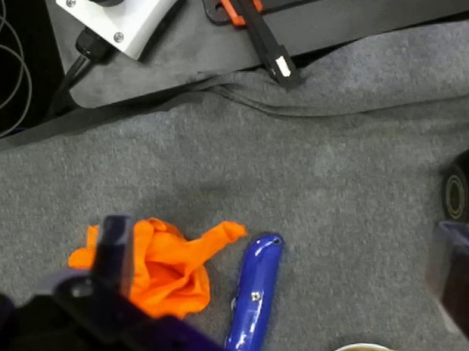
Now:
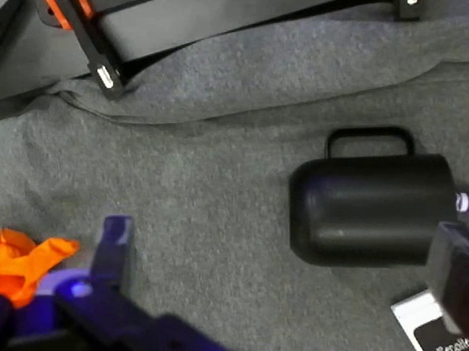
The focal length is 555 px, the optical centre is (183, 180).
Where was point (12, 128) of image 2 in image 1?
[164, 120]
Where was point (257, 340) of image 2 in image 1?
[400, 331]
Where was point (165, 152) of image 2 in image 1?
[316, 144]
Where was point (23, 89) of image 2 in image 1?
[177, 83]
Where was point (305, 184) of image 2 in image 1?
out of view
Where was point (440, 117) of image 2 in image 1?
out of view
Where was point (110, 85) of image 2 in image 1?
[287, 74]
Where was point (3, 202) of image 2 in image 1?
[147, 194]
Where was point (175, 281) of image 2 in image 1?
[320, 271]
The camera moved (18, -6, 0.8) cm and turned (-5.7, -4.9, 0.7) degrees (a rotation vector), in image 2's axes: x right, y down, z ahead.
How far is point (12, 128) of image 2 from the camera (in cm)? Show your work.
In image 1: (164, 120)
Lens distortion: small
Corrected for the turn = (164, 120) rotated by (5.7, 4.9, -0.7) degrees = (211, 63)
Shift in x = 211 - 12 = 199 px
Pixels from centre = 211 - 183 = 28 px
Depth = (focal length · move right - pixels from centre · move ahead) / shift = (555 · 18 - 28 · 0.8) / 199 = (9990 - 22.4) / 199 = 9967.6 / 199 = 50.1 cm
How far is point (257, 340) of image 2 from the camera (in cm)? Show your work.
In image 1: (400, 331)
Lens distortion: small
Corrected for the turn = (400, 331) rotated by (5.7, 4.9, -0.7) degrees = (453, 275)
Shift in x = 453 - 257 = 196 px
Pixels from centre = 453 - 183 = 270 px
Depth = (focal length · move right - pixels from centre · move ahead) / shift = (555 · 18 - 270 · 0.8) / 196 = (9990 - 216) / 196 = 9774 / 196 = 49.9 cm
